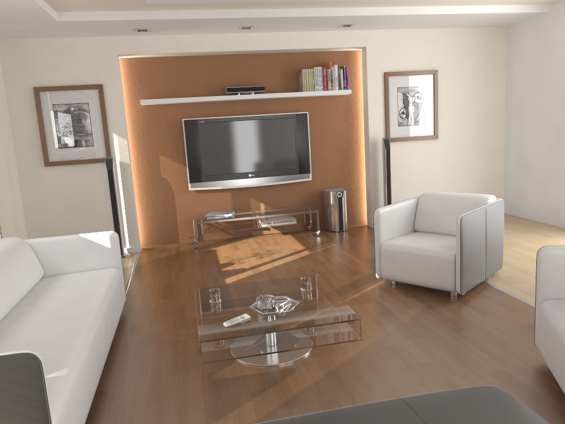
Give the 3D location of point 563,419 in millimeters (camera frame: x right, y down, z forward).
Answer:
(1272, 938, 2215)

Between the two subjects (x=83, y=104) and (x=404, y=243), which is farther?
(x=83, y=104)

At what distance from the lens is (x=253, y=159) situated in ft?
20.4

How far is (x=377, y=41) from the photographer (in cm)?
615

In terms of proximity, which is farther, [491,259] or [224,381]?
[491,259]

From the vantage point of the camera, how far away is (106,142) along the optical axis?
5.67 m

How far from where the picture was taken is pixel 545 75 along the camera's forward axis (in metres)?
5.88

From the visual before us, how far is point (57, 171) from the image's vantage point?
5.64 meters

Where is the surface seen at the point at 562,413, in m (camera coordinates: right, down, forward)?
(1.29, 0.93, 2.26)

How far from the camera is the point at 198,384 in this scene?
272 cm

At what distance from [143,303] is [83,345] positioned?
5.44 ft

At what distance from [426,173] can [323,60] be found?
2.02 m

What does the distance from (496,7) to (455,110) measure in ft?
4.50

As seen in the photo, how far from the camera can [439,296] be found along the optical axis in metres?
3.83

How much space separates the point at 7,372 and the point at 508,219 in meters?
6.21

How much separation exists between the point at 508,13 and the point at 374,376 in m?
4.82

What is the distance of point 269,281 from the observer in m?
3.49

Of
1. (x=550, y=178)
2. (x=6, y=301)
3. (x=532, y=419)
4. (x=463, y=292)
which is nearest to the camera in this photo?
(x=532, y=419)

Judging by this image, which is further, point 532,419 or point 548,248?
point 548,248

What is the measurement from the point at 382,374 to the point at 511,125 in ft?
16.5

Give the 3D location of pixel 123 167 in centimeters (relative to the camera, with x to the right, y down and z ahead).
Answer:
(-187, -53, 577)

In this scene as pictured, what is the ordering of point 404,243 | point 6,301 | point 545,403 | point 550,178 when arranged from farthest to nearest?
point 550,178 → point 404,243 → point 6,301 → point 545,403

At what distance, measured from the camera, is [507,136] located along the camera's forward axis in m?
6.66
